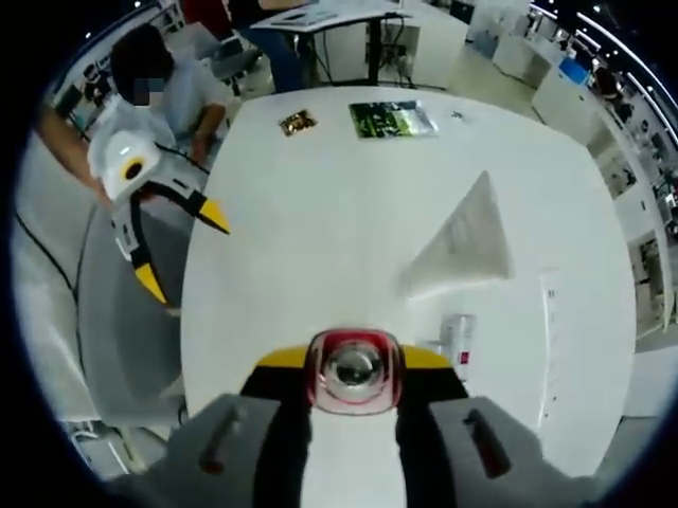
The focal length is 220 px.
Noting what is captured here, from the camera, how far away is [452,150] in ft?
1.14

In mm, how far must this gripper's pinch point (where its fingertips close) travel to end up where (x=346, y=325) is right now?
135

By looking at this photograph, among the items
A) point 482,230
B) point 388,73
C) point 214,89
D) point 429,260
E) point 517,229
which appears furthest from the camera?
point 388,73

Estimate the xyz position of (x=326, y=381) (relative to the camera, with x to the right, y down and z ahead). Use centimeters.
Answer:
(-1.1, 5.5, 8.0)

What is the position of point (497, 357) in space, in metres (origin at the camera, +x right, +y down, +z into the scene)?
(0.202, 0.154, 0.237)

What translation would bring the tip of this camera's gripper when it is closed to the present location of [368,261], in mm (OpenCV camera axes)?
(7, -38, 155)

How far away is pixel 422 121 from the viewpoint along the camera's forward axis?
37.2cm

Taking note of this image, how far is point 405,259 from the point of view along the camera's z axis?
0.929 feet

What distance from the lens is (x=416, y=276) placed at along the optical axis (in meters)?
0.21

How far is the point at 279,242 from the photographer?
0.953 feet

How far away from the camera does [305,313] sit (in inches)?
10.25

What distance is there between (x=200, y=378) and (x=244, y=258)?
0.20m

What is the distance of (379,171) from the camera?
32.8 cm

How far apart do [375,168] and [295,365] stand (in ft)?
1.01

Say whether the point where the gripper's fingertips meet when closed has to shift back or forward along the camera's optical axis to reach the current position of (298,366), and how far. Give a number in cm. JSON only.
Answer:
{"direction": "back", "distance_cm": 4.7}

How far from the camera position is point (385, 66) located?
160.6 cm

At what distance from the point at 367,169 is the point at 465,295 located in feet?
0.77

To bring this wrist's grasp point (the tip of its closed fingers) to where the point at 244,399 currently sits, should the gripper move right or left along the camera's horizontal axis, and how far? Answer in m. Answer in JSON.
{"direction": "left", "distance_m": 0.047}

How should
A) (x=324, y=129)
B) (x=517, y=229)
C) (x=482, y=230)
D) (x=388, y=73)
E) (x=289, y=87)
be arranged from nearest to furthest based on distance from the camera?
(x=482, y=230) < (x=517, y=229) < (x=324, y=129) < (x=289, y=87) < (x=388, y=73)

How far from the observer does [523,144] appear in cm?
37.4

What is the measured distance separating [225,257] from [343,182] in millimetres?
208

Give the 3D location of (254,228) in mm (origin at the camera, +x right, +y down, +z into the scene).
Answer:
(-143, -29, 298)

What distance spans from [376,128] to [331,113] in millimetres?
101

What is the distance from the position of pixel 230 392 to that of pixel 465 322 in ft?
1.05

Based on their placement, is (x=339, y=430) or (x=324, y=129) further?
(x=324, y=129)

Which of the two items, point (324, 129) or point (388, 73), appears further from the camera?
point (388, 73)

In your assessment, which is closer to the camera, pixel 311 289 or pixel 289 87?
pixel 311 289
